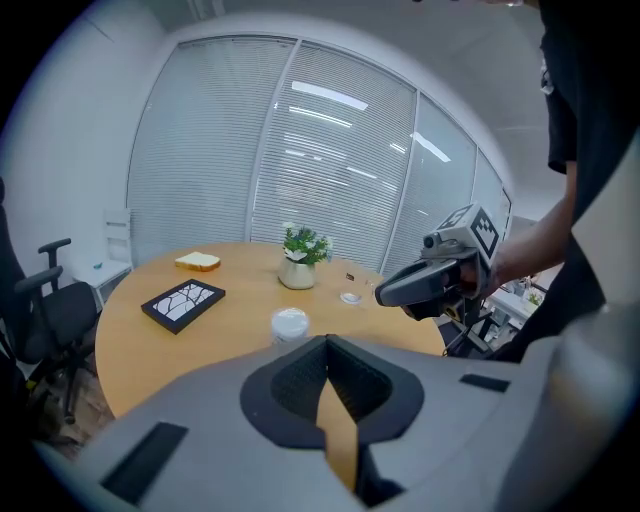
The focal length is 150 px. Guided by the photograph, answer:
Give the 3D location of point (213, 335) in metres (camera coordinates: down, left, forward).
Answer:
(0.135, 0.188, 0.208)

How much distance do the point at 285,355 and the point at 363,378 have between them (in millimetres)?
42

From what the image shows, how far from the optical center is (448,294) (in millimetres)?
176

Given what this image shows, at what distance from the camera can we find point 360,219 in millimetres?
1089

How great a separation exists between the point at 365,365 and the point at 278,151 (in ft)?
3.627

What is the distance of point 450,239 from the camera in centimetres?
16.9

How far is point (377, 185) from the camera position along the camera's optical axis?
1033mm

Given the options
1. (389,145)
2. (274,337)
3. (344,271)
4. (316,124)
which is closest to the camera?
(274,337)

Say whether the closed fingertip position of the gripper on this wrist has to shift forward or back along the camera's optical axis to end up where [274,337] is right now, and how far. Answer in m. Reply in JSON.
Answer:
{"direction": "forward", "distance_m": 0.071}

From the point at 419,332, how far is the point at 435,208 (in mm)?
1343

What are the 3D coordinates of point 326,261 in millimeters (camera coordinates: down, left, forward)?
(24, -20, 805)

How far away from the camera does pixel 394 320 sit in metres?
0.373

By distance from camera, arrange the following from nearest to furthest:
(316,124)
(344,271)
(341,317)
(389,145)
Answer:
1. (341,317)
2. (344,271)
3. (316,124)
4. (389,145)

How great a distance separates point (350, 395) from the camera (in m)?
0.072

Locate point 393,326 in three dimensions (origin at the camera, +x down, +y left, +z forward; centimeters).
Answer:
(17.8, -18.1, 34.5)

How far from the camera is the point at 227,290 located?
13.68 inches

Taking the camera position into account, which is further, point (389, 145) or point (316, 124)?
point (389, 145)

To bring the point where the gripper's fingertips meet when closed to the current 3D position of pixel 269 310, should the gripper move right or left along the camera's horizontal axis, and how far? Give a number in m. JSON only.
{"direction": "left", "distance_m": 0.128}

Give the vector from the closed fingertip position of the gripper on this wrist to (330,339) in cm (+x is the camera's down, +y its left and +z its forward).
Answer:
(0.4, 0.3, -1.3)

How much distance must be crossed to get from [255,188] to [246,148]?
274mm

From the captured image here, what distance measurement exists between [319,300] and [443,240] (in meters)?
0.325

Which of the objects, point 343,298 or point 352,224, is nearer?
point 343,298

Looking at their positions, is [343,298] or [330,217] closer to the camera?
[343,298]

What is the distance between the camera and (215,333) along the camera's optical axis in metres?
0.215

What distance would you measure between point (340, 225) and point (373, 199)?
0.325 metres

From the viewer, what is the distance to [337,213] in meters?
1.041

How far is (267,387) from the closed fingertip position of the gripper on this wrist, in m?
0.073
